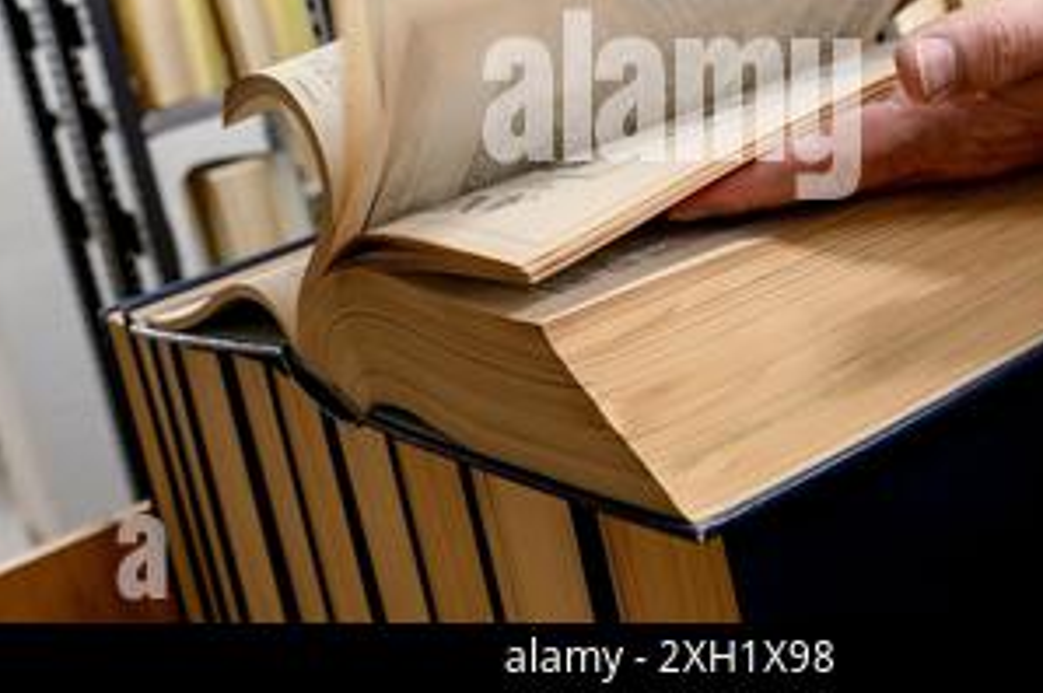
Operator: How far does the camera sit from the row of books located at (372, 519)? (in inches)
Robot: Its depth is about 28.2 inches.
